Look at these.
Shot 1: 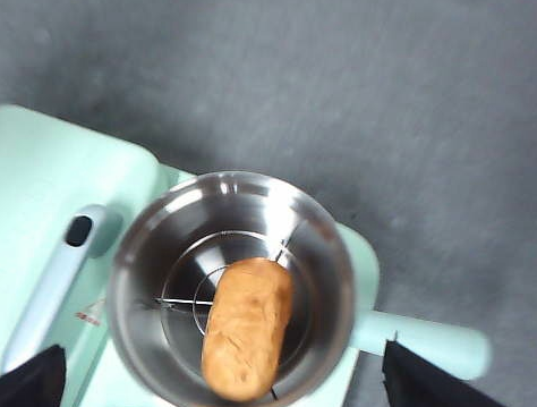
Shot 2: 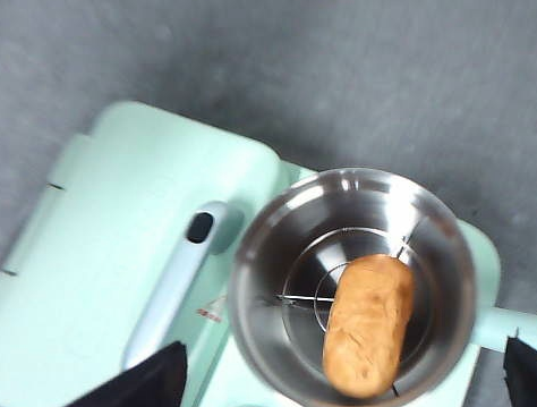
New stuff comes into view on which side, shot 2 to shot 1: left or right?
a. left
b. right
b.
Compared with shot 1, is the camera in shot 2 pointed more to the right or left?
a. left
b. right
a.
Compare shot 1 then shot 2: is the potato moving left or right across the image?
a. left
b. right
b.
